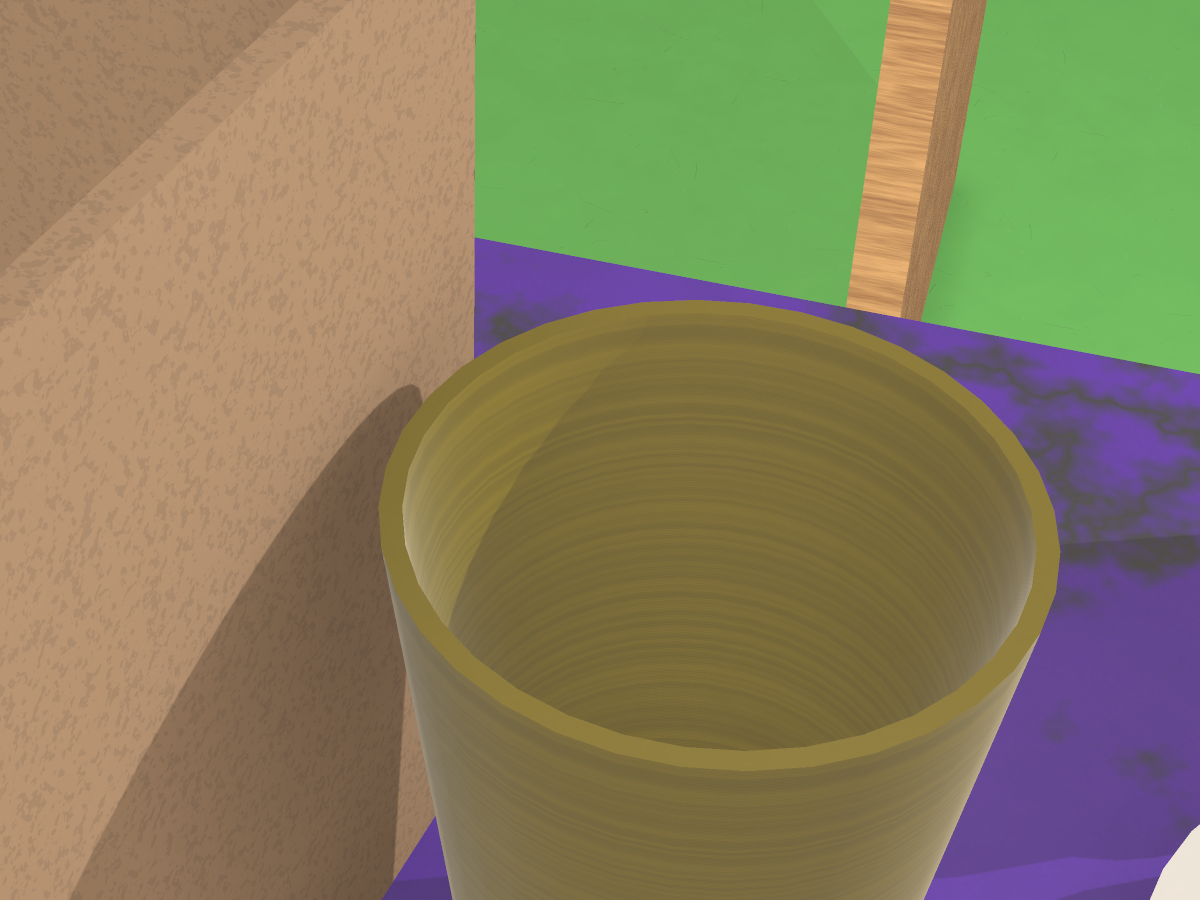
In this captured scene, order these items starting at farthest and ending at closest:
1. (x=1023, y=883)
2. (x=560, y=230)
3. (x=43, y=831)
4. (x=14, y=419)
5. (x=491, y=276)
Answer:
(x=560, y=230) > (x=491, y=276) > (x=1023, y=883) > (x=43, y=831) > (x=14, y=419)

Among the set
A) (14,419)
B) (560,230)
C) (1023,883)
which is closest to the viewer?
(14,419)

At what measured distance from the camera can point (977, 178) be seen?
7.194 ft

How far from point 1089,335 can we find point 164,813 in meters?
1.81

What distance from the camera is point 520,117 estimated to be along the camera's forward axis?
2241mm

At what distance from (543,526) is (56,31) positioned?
0.330 feet

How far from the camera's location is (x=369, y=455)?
30.8cm

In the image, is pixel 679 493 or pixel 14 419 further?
pixel 679 493

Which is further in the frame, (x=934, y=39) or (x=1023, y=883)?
(x=934, y=39)

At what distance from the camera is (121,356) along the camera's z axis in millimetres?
235

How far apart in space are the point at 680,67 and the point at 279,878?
6.743 ft

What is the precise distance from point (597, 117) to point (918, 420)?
1.97 metres

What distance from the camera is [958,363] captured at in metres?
0.48

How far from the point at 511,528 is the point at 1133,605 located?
0.526 feet

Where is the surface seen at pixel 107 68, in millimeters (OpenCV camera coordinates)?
(-71, -55, 322)

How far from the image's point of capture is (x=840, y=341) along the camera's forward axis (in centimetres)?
31.3

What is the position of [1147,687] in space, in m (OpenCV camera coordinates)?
(0.102, 0.044, 0.415)

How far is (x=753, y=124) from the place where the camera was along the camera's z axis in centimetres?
224.8

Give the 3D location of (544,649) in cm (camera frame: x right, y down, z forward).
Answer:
(-0.8, 3.0, 34.0)

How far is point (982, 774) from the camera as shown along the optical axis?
39.8cm

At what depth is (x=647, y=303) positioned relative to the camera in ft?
1.04

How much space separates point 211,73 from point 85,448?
3.79 inches

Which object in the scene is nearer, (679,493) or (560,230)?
(679,493)
